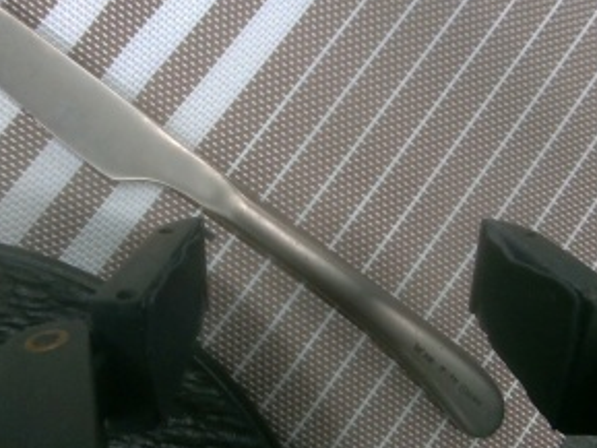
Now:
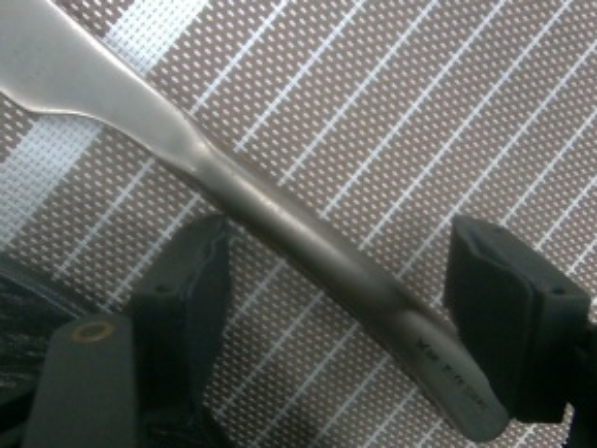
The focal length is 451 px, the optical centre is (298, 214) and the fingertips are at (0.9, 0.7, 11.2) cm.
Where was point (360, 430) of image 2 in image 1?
[375, 431]
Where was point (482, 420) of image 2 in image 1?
[479, 416]
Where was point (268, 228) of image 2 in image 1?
[288, 258]
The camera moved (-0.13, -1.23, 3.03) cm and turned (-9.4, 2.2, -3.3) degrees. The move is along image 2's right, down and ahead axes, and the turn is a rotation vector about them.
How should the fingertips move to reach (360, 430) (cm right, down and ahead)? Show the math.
In image 1: (375, 431)
Lens distortion: small
Without the rotation = (375, 431) rotated by (9.4, -2.2, 3.3) degrees = (343, 348)
Disparity in y = 348 - 430 = -82 px
Pixels from centre = 348 - 214 = 134 px
Depth = (focal length × move down - pixels from centre × move ahead) / disparity = (451 × (-1.23) - 134 × 3.03) / (-82) = (-554.73 - 406.02) / (-82) = -960.75 / (-82) = 11.7 cm
Right of the camera = (x - centre x) × depth / focal length = (360 - 298) × 11.7 / 451 = 1.6 cm
Down from the camera = (y - centre y) × depth / focal length = (430 - 214) × 11.7 / 451 = 5.6 cm
Offset = (right, down, depth) - fingertips = (1.6, 5.6, 11.7) - (0.9, 0.7, 11.2) = (0.7, 4.9, 0.5) cm
Between the fingers? no
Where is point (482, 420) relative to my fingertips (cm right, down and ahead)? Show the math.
In image 1: (479, 416)
Lens distortion: small
Without the rotation = (479, 416) rotated by (9.4, -2.2, 3.3) degrees = (440, 339)
Disparity in y = 339 - 420 = -81 px
Pixels from centre = 339 - 214 = 125 px
Depth = (focal length × move down - pixels from centre × move ahead) / disparity = (451 × (-1.23) - 125 × 3.03) / (-81) = (-554.73 - 378.75) / (-81) = -933.48 / (-81) = 11.5 cm
Right of the camera = (x - centre x) × depth / focal length = (482 - 298) × 11.5 / 451 = 4.7 cm
Down from the camera = (y - centre y) × depth / focal length = (420 - 214) × 11.5 / 451 = 5.3 cm
Offset = (right, down, depth) - fingertips = (4.7, 5.3, 11.5) - (0.9, 0.7, 11.2) = (3.8, 4.6, 0.3) cm
Between the fingers? no
